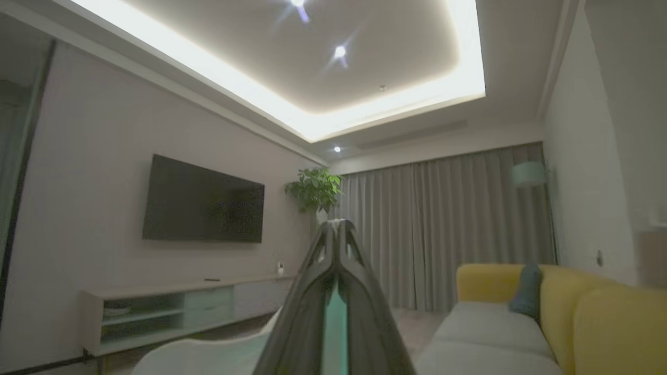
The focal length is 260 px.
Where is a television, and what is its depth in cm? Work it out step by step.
Pixel: (204, 200)
Opposite edges: (147, 196), (262, 212)
Apparent size = √((262 − 147)² + (212 − 196)²) = 116 px
Physical size ≈ 114.3 cm
Depth = focal length × physical size ÷ apparent size = 260 × 114.3 ÷ 116 = 256.2 cm
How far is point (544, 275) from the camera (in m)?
1.673
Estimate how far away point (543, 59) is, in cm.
209.0
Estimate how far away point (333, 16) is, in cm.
192.7
